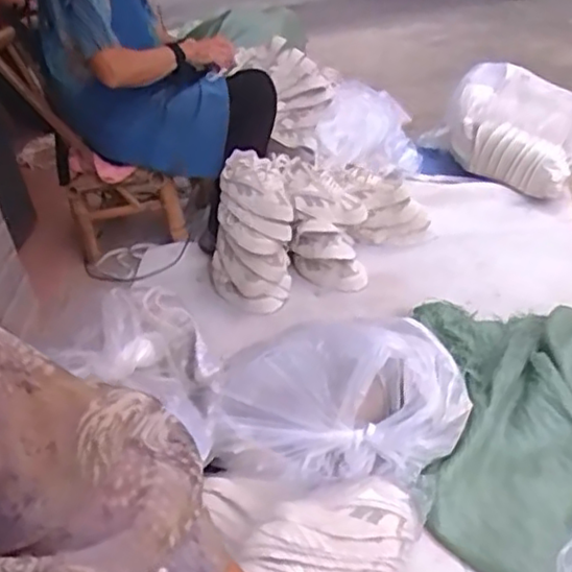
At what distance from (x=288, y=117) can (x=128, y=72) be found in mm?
432

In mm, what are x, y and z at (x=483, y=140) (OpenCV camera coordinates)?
(530, -391, 1870)

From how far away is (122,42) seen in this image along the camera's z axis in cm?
155.2

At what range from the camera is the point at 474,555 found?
912 mm

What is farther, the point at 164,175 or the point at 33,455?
the point at 164,175

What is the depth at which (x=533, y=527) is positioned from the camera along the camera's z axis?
3.016ft

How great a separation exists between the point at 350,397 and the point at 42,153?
2168 mm

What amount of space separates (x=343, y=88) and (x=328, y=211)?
562 millimetres

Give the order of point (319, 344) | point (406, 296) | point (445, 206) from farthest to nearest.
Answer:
point (445, 206)
point (406, 296)
point (319, 344)

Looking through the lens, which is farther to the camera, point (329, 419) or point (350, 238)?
point (350, 238)

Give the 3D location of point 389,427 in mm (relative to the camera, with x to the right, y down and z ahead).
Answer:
(135, 184, 894)

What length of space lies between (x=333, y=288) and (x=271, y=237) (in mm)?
190

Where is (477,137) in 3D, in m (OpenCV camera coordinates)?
(0.515, -0.401, 1.877)

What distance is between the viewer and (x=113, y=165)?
165.7 cm

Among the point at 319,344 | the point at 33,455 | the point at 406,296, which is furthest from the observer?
the point at 406,296

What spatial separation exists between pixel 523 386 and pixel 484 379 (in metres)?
0.062

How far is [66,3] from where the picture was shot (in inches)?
57.89

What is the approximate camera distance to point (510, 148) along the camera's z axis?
6.043 ft

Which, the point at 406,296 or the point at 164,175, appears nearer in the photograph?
the point at 406,296

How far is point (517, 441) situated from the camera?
1.098 meters

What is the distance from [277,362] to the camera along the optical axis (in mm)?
917

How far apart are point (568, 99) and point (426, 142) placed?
1.433ft

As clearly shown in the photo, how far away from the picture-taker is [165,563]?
258mm
